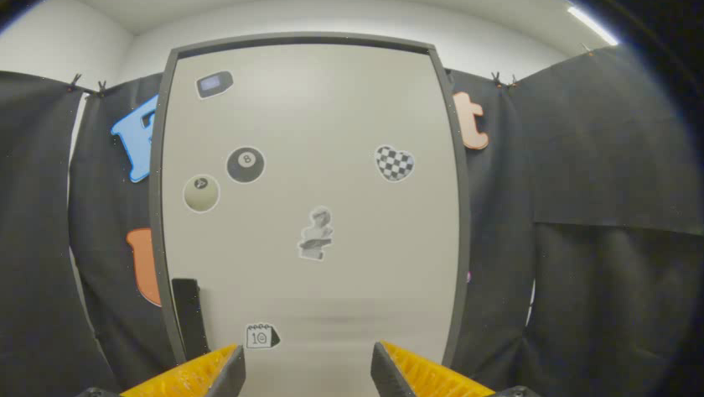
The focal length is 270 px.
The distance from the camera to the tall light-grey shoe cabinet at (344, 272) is 296 millimeters.
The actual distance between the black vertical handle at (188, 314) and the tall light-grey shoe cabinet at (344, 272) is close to 198 millimeters.
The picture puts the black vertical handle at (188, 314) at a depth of 246 millimeters.
